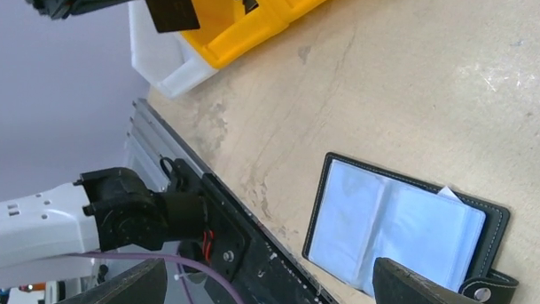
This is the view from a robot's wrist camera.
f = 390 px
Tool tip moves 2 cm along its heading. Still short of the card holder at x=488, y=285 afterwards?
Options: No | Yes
Yes
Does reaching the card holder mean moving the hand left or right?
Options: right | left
right
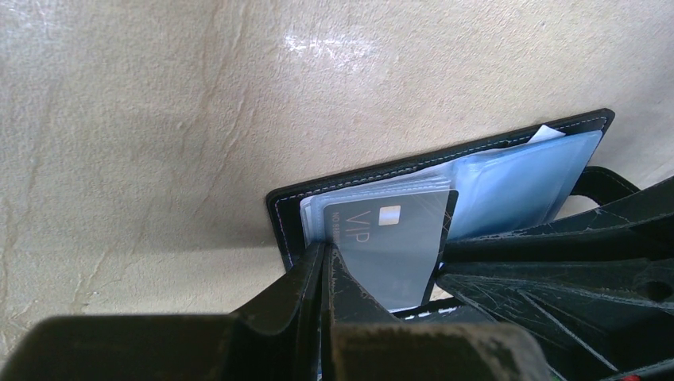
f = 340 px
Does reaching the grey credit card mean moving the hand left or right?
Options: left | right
right
